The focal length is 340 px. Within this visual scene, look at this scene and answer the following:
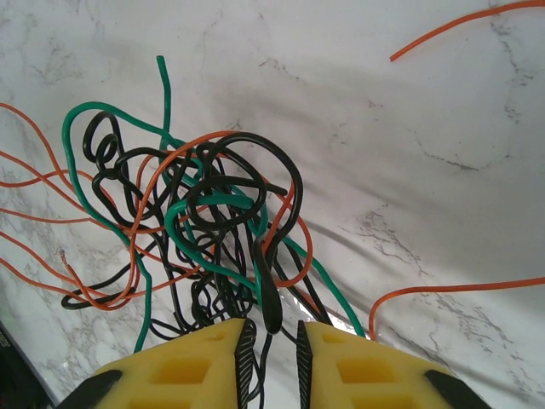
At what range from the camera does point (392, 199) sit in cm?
13.5

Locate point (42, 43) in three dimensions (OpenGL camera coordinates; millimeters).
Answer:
(-191, 136, -276)

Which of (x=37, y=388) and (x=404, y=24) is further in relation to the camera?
(x=37, y=388)

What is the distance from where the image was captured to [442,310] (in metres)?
0.126

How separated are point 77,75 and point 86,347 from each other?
0.687 feet

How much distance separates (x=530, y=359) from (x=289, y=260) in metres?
0.096

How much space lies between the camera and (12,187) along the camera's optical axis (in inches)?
12.55

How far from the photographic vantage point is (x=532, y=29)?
0.356 ft

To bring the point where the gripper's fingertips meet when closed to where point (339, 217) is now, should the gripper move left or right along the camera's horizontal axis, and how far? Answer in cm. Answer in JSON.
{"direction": "right", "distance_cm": 2.9}

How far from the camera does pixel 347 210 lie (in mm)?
145

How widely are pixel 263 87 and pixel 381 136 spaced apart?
0.064 metres

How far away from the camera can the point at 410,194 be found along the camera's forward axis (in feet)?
0.428

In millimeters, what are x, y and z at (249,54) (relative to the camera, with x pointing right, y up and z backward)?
(-11, 76, -168)

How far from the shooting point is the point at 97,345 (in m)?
0.253

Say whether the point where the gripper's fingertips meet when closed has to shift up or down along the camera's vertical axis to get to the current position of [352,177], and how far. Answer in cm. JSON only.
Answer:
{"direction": "up", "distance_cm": 4.8}

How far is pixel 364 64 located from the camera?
13.8 cm

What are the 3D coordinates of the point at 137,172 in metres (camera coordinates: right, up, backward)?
(-0.086, 0.022, -0.214)

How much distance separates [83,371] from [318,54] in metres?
0.287

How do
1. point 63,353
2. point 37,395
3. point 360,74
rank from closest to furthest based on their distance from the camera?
point 360,74, point 63,353, point 37,395

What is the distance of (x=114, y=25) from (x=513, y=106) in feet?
0.774

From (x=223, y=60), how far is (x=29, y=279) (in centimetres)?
27.9

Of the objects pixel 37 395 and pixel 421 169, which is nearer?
pixel 421 169

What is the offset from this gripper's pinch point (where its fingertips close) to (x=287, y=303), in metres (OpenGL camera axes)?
(0.007, -0.011, -0.069)

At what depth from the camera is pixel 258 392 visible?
17.1cm

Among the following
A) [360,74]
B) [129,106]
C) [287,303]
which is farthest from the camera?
[129,106]

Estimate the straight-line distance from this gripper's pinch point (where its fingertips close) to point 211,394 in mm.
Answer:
37

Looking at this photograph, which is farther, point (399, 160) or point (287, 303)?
point (287, 303)
